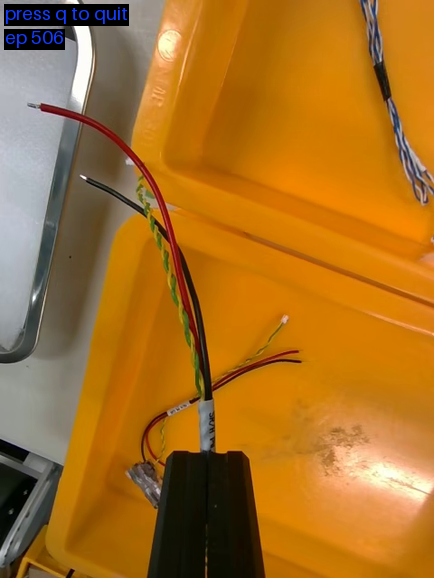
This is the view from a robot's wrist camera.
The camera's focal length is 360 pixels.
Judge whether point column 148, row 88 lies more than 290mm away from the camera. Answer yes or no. no
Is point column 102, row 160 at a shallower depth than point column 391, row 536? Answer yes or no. yes
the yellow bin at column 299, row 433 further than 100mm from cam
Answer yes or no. yes
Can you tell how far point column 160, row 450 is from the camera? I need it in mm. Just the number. 312
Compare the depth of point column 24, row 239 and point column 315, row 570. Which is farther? point column 315, row 570
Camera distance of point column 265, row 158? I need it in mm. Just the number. 220
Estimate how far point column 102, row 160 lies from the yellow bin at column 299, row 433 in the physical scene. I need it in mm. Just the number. 252
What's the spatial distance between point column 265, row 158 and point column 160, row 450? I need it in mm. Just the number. 253
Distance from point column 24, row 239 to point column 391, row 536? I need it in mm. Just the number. 384
